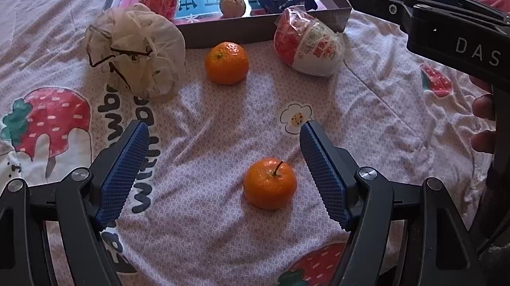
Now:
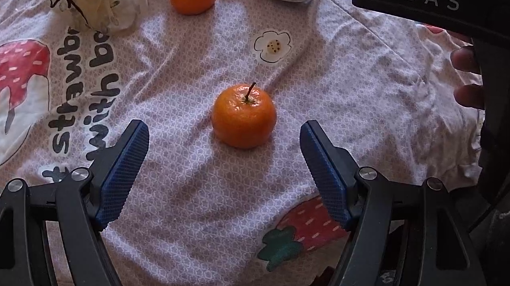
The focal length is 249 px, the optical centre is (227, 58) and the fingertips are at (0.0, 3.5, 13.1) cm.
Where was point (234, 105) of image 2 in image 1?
[264, 178]
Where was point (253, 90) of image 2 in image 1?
[280, 167]
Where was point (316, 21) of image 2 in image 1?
[335, 93]
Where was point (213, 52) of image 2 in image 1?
[244, 123]
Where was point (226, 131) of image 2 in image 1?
[254, 196]
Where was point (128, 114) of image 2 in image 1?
[169, 175]
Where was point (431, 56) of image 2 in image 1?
[434, 121]
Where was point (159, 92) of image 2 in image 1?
[196, 156]
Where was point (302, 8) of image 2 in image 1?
[323, 81]
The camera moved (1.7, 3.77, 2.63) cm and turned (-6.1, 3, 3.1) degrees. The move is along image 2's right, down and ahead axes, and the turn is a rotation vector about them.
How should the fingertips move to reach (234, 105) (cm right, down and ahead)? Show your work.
In image 1: (264, 178)
Lens distortion: too large to triangulate
Depth by eye ≈ 13.7 cm
Right of the camera = (x - centre x) × depth / focal length = (234 - 227) × 13.7 / 249 = 0.4 cm
Down from the camera = (y - centre y) × depth / focal length = (105 - 58) × 13.7 / 249 = 2.6 cm
Offset = (right, down, depth) - fingertips = (0.4, 2.6, 13.7) - (0.0, 3.5, 13.1) = (0.4, -0.9, 0.6) cm
Between the fingers? maybe
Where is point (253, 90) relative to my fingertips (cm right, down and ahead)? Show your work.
In image 1: (280, 167)
Lens distortion: too large to triangulate
Depth by eye ≈ 14.4 cm
Right of the camera = (x - centre x) × depth / focal length = (253 - 227) × 14.4 / 249 = 1.5 cm
Down from the camera = (y - centre y) × depth / focal length = (90 - 58) × 14.4 / 249 = 1.9 cm
Offset = (right, down, depth) - fingertips = (1.5, 1.9, 14.4) - (0.0, 3.5, 13.1) = (1.5, -1.6, 1.3) cm
Between the fingers? no
